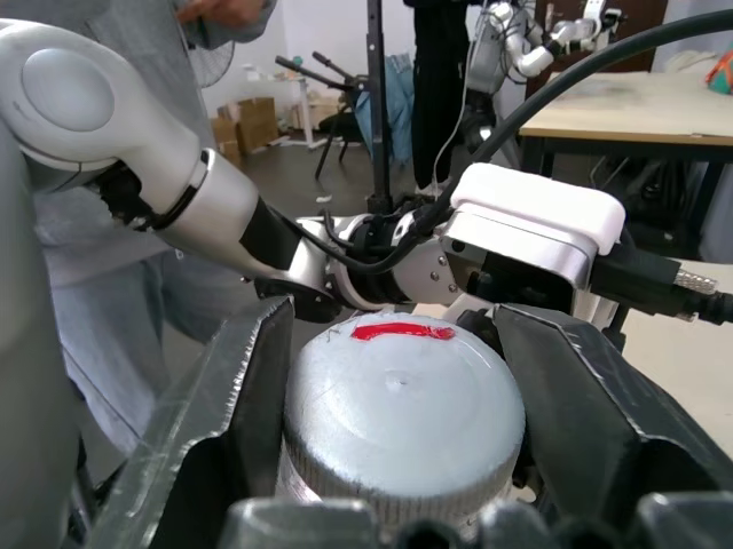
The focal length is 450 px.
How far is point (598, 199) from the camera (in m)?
0.128
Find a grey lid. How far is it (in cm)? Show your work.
Position in the image: (403, 422)
Edge pixels: (285, 416), (523, 416)
Span in the image = 523 − 285 = 238 px
Real span ≈ 4.2 cm
Distance = focal length × real span / span in the image = 450 × 4.2 / 238 = 7.9 cm
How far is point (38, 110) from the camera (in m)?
0.207
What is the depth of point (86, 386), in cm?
73.6
